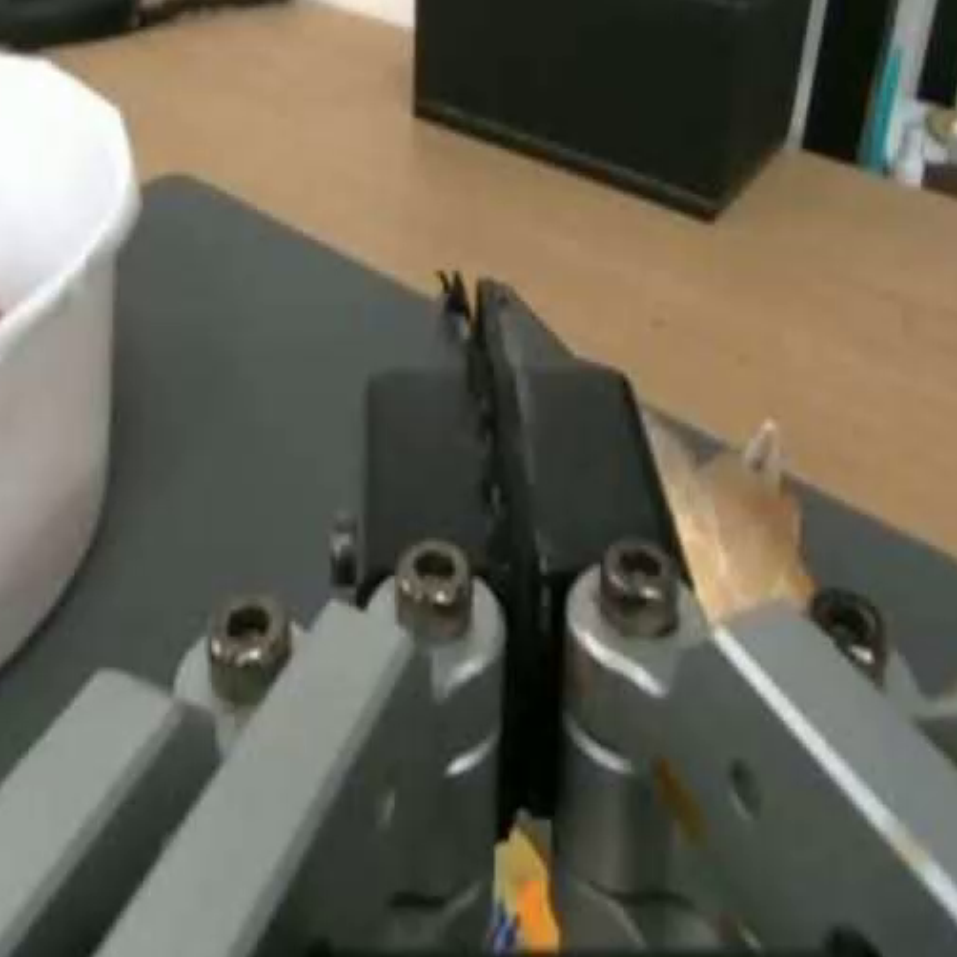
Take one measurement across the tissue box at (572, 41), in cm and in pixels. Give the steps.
Real size ≈ 22.4 cm
Edges: (415, 12), (796, 83)
Size in the image = √((796 − 415)² + (83 − 12)²) = 388 px
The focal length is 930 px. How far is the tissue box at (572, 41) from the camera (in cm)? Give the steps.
Distance = focal length × real size / size in the image = 930 × 22.4 / 388 = 53.7 cm
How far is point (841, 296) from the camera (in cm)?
44.3
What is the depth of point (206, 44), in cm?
69.8
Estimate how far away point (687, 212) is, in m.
0.500
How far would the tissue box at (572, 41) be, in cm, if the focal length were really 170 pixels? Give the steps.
Distance = focal length × real size / size in the image = 170 × 22.4 / 388 = 9.8 cm
